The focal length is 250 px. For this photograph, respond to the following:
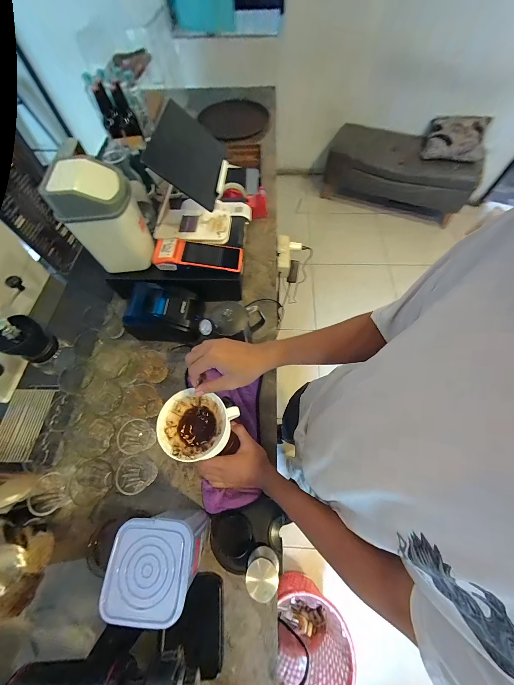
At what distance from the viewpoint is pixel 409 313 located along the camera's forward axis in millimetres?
315

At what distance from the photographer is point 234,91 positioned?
1238mm

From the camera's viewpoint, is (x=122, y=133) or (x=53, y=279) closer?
(x=53, y=279)

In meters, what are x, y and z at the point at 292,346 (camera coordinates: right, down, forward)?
(0.061, 0.007, 0.421)

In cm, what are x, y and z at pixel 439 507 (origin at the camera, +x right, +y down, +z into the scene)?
(13.4, 12.1, 18.1)

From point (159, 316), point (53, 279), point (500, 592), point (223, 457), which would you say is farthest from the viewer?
point (53, 279)

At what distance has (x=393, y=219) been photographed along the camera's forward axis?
233.6 cm

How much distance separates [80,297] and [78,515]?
55.5cm

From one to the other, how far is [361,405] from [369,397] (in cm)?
1.6

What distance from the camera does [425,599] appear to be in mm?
235

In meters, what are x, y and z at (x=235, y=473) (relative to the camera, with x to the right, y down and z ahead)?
(-0.043, 0.258, 0.485)

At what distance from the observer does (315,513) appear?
1.311ft

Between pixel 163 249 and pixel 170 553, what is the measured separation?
1.970ft

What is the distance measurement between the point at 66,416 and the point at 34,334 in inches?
7.74

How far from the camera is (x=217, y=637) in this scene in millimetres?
420

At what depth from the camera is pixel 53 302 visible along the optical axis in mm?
787

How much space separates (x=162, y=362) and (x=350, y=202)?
226.6 centimetres

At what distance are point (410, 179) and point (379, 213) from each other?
362 mm

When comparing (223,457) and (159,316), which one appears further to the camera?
(159,316)

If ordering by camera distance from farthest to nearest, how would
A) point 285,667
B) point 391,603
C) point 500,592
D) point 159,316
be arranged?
point 285,667 → point 159,316 → point 391,603 → point 500,592

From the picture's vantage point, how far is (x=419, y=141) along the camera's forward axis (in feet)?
6.246

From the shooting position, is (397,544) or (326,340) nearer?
(397,544)

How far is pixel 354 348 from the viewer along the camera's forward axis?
1.369 ft
